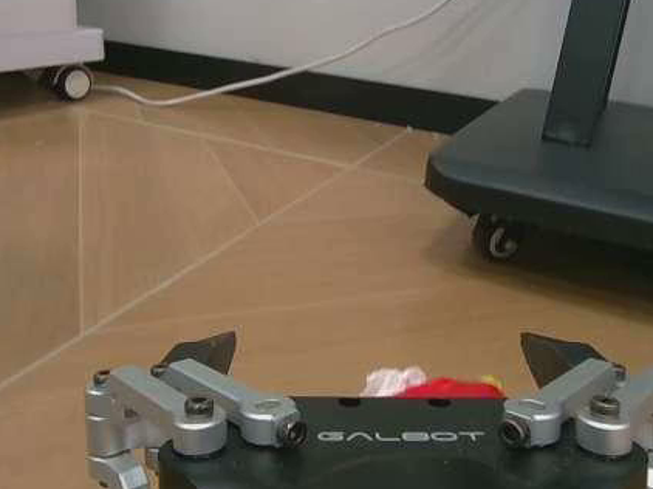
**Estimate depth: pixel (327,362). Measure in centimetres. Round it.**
35 centimetres.

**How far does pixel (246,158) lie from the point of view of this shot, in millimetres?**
691 millimetres.

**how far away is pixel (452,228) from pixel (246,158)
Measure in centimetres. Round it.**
27 centimetres.

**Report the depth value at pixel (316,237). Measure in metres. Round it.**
0.50 metres.

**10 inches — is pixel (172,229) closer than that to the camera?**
No.

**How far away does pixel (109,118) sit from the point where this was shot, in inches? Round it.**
32 inches.

